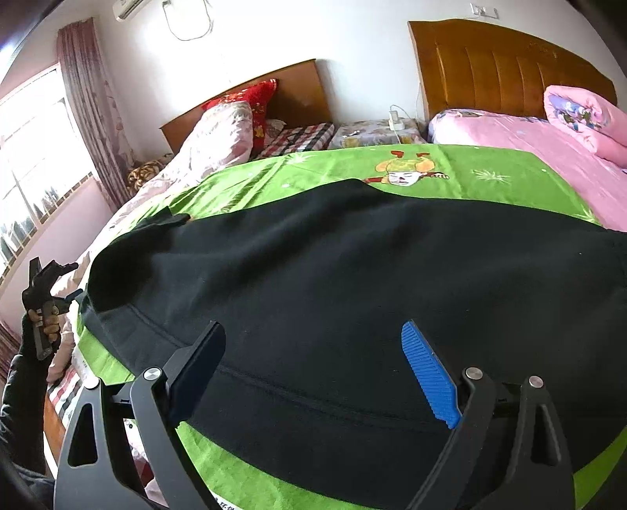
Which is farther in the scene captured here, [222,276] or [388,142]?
[388,142]

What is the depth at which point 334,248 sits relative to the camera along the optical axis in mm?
221

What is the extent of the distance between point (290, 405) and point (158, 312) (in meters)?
0.188

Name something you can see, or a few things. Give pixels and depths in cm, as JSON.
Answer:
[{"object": "pants", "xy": [353, 283], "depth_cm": 18.9}]

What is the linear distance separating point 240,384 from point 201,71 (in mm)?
2029

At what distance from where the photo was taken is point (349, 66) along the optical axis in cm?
111.7

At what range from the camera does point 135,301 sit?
0.252m

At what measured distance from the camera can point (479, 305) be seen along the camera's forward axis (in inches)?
5.41

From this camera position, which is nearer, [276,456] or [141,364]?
[276,456]

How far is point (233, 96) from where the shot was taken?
123.6 centimetres

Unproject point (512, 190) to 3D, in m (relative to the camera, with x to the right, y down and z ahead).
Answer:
(0.281, -0.099, 0.247)

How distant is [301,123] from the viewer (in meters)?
1.434

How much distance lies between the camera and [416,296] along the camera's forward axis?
16.2 centimetres

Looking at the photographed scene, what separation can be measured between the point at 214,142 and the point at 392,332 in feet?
4.424

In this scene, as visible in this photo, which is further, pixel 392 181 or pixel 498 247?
pixel 392 181

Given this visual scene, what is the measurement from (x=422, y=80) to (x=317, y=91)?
658mm

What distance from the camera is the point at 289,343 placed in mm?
166

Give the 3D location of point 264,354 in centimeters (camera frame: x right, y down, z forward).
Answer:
(-3.7, 6.9, 16.5)
